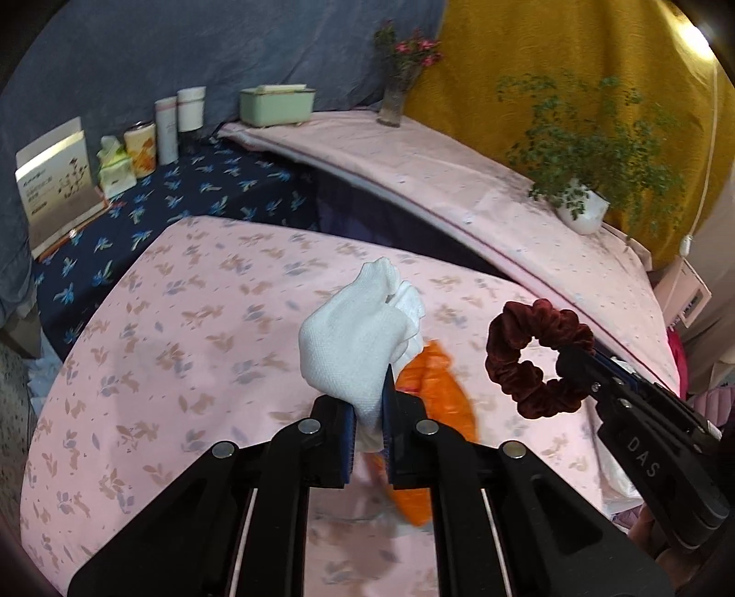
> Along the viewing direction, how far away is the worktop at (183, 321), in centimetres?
About 27 cm from the camera.
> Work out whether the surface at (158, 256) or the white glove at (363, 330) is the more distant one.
I'd go with the surface at (158, 256).
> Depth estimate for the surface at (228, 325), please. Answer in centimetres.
It's 28 cm away.
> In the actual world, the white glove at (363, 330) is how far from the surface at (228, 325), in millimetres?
I'd say 227 mm.
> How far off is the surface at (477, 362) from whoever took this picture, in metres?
Close to 0.31 m.
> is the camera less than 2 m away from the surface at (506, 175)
Yes.
